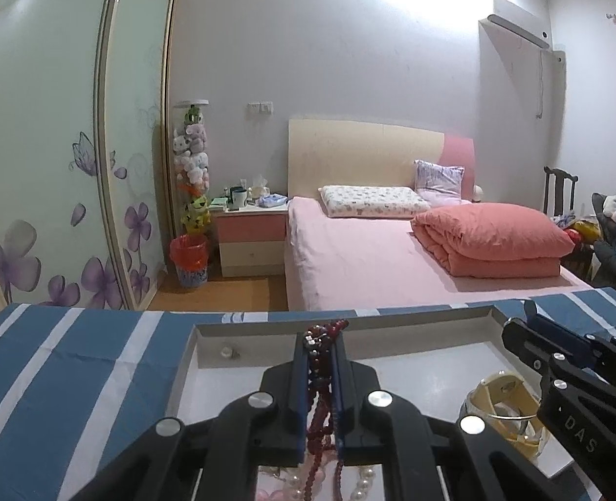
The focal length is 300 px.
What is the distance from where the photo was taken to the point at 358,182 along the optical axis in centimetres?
208.6

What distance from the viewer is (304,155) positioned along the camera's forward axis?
6.560 feet

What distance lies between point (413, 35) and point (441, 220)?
5.394ft

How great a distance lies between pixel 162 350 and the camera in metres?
0.271

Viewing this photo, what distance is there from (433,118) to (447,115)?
13.2 centimetres

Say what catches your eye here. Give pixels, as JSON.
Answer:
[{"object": "dark red bead strand", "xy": [320, 438]}, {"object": "pink bead bracelet", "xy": [265, 498]}]

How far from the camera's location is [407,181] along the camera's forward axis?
2.108 m

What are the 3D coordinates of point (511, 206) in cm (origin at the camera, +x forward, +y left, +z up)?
(122.4, -99.3, 23.1)

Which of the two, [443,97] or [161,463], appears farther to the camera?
[443,97]

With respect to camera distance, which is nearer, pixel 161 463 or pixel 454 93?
pixel 161 463

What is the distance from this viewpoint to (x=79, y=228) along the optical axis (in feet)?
3.250

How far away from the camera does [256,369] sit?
0.837 feet

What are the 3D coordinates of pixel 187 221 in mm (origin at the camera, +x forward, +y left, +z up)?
(1922, 814, 204)

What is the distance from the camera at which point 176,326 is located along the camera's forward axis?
0.310 m

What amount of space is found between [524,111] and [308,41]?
2.031 m

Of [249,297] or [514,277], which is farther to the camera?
[249,297]

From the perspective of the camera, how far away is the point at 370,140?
1999 mm

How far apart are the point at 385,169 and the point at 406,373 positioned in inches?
78.87
